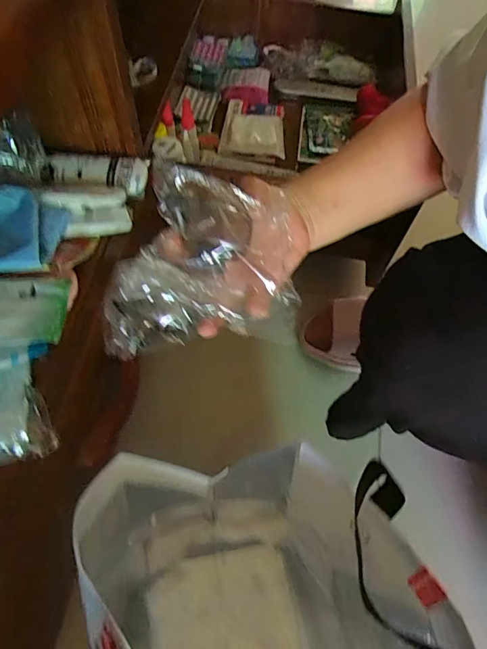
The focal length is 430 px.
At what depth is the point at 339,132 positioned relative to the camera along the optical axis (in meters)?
0.684

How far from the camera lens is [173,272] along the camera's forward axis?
0.758 feet

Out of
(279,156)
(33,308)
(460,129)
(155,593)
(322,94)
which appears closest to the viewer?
(460,129)

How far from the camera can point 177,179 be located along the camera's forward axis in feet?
0.817

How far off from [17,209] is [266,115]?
1.574 feet

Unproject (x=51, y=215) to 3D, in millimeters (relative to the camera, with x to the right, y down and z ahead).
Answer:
(-181, -102, 405)

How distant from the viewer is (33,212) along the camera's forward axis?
397 millimetres

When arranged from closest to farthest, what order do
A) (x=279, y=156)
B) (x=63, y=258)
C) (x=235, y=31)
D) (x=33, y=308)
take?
1. (x=33, y=308)
2. (x=63, y=258)
3. (x=279, y=156)
4. (x=235, y=31)

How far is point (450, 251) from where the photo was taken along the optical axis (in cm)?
54.2

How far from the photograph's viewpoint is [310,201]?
1.085 ft

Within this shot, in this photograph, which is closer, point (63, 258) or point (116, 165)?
point (63, 258)

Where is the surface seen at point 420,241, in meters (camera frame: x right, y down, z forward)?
(0.225, -0.106, 0.548)

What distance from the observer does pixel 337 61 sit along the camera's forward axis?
2.584 ft

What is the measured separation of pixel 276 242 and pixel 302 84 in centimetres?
65.4

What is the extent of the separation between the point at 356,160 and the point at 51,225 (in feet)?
0.904

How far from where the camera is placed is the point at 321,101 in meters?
0.755

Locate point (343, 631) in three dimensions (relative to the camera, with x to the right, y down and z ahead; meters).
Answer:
(0.090, 0.276, 0.386)

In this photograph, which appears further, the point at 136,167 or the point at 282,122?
the point at 282,122

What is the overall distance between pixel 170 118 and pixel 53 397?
0.443 metres

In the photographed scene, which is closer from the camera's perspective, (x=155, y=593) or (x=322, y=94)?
(x=155, y=593)

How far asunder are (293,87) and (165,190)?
2.160ft

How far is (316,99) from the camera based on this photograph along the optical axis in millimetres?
765

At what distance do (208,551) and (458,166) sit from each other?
45.2 cm
